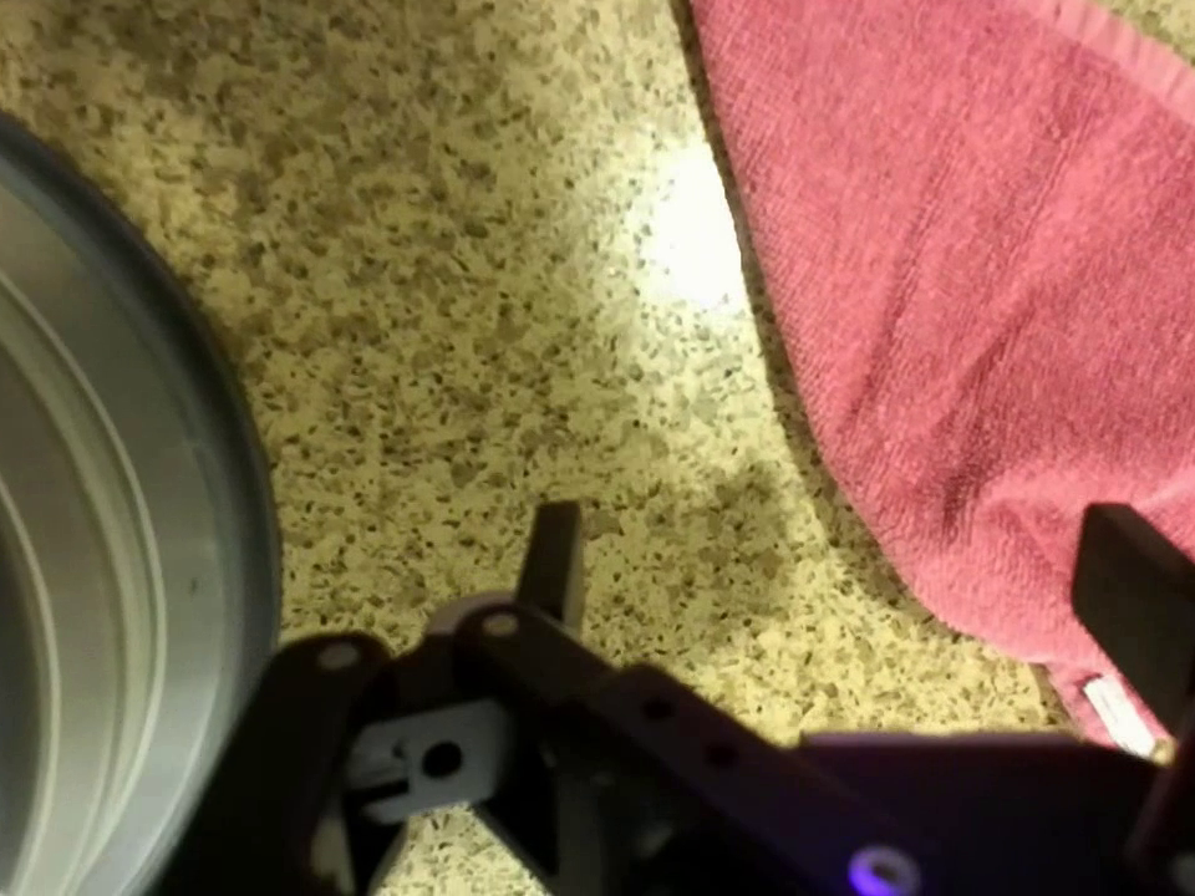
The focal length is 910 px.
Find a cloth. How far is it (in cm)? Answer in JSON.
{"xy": [1033, 310], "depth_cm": 24.9}
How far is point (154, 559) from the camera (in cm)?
19.3
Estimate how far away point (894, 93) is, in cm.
23.6
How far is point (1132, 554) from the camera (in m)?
0.142
